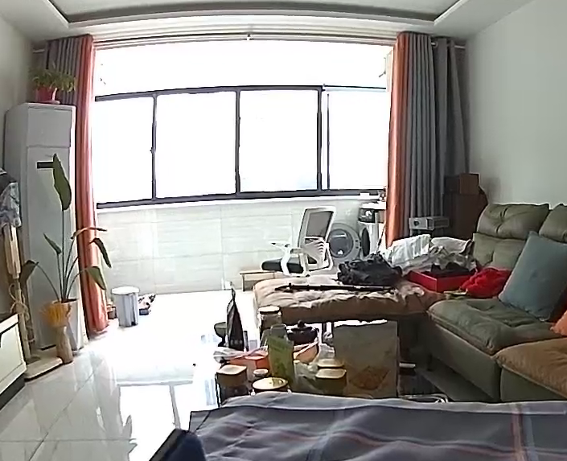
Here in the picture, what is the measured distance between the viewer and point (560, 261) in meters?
1.97

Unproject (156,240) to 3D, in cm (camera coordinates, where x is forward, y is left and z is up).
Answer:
(488.8, 128.9, -8.0)

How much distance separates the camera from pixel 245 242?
16.307 feet

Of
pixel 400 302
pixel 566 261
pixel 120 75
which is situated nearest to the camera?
pixel 566 261

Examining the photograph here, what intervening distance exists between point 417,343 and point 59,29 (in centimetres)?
342.3

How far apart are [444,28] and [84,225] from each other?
3.15 m

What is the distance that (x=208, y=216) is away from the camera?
496.9cm

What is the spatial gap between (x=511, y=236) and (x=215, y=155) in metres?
3.25

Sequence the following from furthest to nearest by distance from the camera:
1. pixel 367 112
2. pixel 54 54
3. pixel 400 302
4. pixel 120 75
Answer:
pixel 367 112 → pixel 120 75 → pixel 54 54 → pixel 400 302

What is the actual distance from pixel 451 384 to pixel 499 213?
126.7 cm

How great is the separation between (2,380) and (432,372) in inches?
90.69

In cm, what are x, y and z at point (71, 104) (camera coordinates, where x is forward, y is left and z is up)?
(350.6, 168.1, 98.3)

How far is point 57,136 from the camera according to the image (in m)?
3.24

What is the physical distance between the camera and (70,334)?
3139 millimetres

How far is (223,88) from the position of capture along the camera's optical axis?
196.66 inches

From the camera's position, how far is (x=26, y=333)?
285.1cm

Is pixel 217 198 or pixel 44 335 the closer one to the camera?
pixel 44 335

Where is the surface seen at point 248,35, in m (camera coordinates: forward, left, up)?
(3.794, 0.350, 1.558)

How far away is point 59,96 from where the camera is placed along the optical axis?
3.41m

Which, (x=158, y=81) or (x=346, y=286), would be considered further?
(x=158, y=81)

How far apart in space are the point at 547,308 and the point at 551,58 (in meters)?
1.70

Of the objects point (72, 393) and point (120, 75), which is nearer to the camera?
point (72, 393)

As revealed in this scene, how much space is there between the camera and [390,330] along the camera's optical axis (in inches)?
47.42
